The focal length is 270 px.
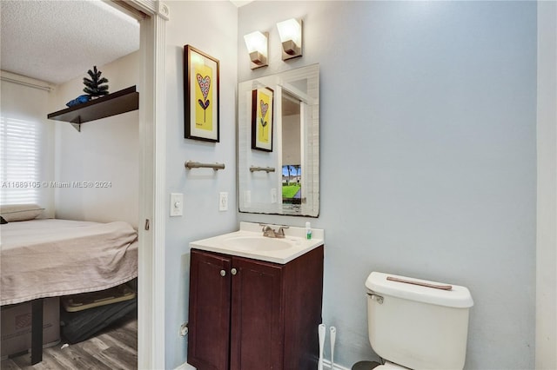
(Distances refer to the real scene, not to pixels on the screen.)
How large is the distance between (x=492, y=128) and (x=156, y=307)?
71.2 inches

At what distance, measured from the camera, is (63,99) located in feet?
10.8

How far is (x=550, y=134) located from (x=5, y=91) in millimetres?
4675

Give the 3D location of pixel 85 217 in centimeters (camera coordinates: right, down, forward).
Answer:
(-214, 36, 295)

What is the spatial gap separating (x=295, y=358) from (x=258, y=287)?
382 millimetres

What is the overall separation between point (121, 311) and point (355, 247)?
6.72 ft

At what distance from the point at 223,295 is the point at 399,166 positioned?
3.65 feet

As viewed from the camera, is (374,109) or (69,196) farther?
(69,196)

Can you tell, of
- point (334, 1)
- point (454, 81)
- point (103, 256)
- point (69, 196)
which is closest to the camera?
point (454, 81)

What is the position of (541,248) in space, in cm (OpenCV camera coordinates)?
(106, 26, 107)

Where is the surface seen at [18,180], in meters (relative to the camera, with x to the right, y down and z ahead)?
(-2.95, -0.05, 3.03)

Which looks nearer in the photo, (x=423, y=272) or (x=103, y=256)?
(x=423, y=272)

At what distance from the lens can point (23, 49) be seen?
256 centimetres

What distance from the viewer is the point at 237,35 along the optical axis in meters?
1.89

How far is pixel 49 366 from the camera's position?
5.65ft

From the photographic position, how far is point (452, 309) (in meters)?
1.07

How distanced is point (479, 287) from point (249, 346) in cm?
109

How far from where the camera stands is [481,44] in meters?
1.18

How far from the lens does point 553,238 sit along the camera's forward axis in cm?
102

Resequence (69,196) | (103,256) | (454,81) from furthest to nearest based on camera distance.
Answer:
(69,196) → (103,256) → (454,81)

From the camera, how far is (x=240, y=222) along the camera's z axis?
1.88m

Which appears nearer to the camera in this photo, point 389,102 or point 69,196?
point 389,102

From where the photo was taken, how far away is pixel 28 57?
272 centimetres
